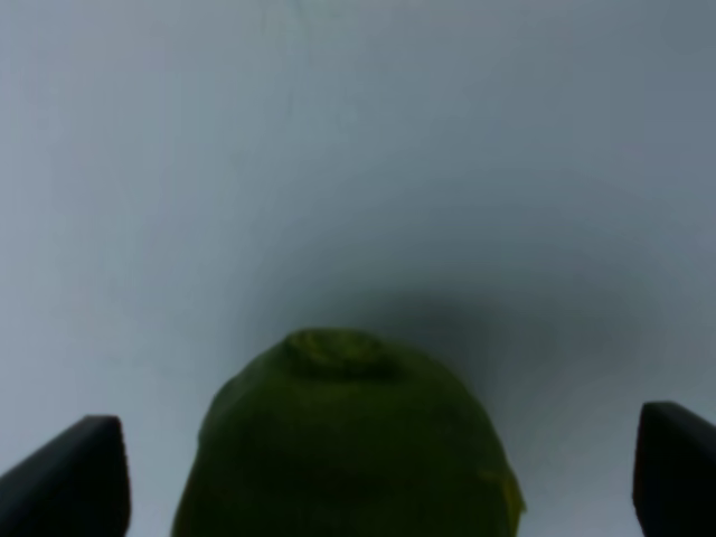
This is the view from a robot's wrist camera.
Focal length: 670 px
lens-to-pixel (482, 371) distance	16 cm
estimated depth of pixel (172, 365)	17 cm
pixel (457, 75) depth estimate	15 cm
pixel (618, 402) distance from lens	15 cm
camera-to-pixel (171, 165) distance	16 cm
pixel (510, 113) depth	15 cm
